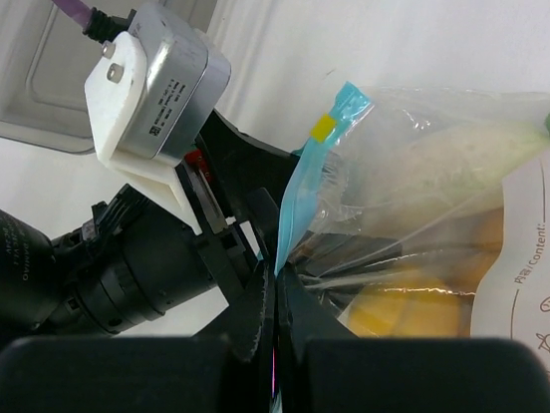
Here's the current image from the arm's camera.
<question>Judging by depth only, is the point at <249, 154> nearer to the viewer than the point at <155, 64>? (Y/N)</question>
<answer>N</answer>
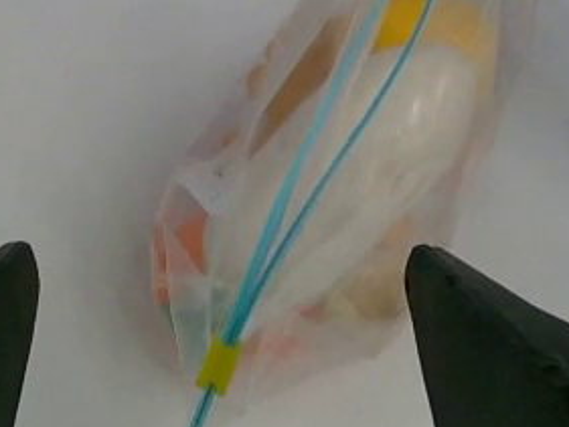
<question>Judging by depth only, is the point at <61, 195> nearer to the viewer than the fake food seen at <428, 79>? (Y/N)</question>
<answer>N</answer>
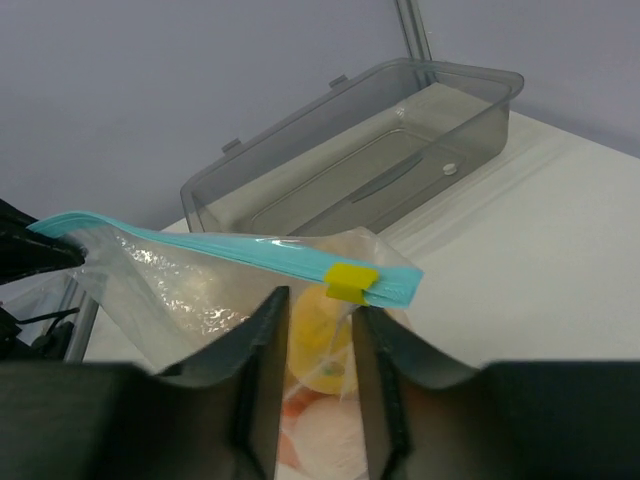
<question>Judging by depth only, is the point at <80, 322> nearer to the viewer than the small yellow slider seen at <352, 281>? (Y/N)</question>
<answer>N</answer>
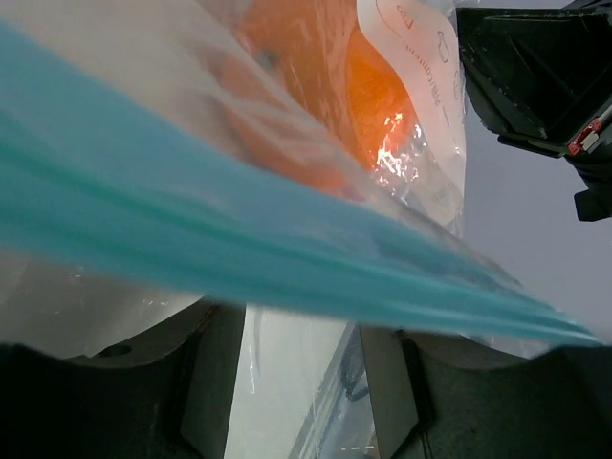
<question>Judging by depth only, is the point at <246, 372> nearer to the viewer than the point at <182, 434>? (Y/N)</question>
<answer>N</answer>
